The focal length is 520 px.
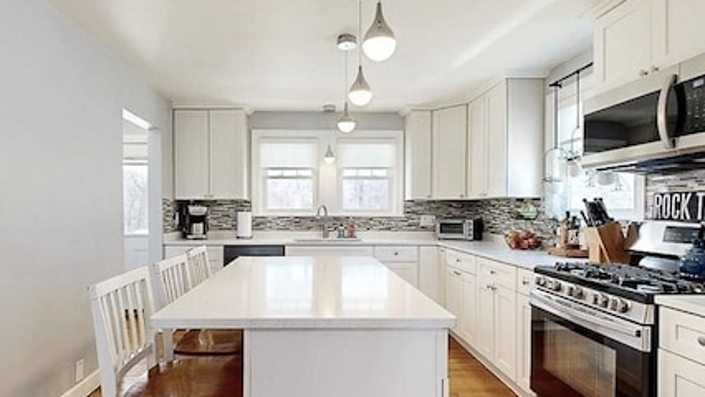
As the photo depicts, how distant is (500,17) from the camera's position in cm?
306

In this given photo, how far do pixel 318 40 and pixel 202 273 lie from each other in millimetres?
1638

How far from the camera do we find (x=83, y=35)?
10.3 feet

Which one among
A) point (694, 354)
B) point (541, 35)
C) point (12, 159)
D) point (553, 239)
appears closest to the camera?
point (694, 354)

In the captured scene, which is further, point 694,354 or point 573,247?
point 573,247

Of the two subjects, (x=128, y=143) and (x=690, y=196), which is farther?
(x=128, y=143)

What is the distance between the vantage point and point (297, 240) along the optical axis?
515cm

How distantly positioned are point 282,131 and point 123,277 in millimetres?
3992

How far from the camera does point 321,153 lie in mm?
5721

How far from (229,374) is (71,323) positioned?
1579 mm

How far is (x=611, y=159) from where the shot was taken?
266 centimetres

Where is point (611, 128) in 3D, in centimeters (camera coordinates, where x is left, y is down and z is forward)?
(-127, -34, 268)

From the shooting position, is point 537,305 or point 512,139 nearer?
point 537,305

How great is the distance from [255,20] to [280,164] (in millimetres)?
2779

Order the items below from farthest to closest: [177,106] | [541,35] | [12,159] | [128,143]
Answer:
1. [128,143]
2. [177,106]
3. [541,35]
4. [12,159]

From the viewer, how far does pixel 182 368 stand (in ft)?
6.42

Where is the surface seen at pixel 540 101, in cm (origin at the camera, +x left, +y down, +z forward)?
(-146, -76, 423)

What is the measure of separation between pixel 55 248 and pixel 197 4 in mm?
1532

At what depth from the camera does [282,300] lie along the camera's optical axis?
181 centimetres

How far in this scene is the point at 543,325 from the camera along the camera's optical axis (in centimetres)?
270

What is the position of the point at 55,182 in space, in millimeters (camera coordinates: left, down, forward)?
(1628, -86, 2754)

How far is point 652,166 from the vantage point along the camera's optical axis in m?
2.64

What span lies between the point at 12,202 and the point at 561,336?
266 cm
